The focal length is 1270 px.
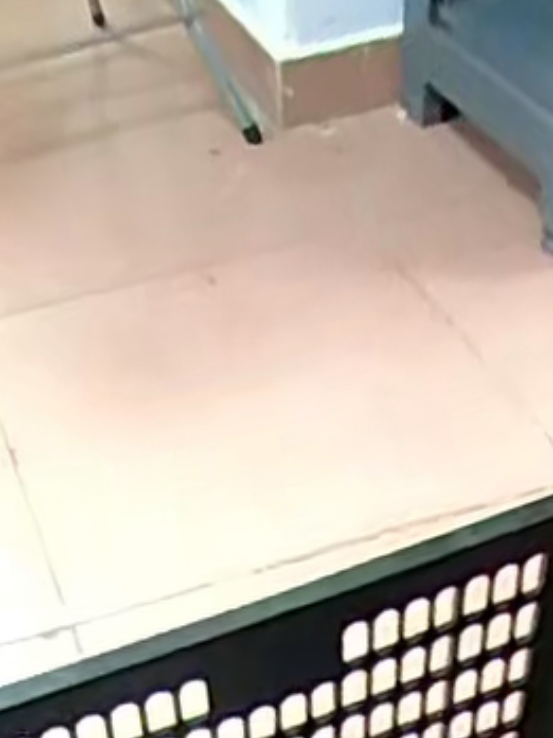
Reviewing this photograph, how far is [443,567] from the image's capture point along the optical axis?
761 mm

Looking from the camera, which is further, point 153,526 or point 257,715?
point 153,526

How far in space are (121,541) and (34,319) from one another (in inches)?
17.03

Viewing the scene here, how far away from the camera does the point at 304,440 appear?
5.602 feet

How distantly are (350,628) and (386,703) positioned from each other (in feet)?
0.29

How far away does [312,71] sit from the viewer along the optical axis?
1.76 metres

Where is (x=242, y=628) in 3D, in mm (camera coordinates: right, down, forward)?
(-19, 149, 720)

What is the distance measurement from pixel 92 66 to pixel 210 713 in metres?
1.18

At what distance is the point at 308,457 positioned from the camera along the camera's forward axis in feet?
5.69

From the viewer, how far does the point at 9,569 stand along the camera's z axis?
1808 mm

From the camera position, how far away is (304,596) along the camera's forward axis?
0.73 meters

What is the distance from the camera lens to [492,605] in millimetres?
804

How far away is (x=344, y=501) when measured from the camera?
5.895ft

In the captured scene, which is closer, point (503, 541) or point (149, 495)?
point (503, 541)

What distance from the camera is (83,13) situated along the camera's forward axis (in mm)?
2293

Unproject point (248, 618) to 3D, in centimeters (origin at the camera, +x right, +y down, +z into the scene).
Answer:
(-1.5, 14.3, 71.9)

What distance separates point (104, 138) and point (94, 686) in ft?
3.73

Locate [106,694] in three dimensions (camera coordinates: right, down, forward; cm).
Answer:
(-9.5, 18.2, 68.9)

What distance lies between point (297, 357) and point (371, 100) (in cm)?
35.7

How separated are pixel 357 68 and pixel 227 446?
508 millimetres

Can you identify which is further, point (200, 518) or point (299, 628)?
point (200, 518)
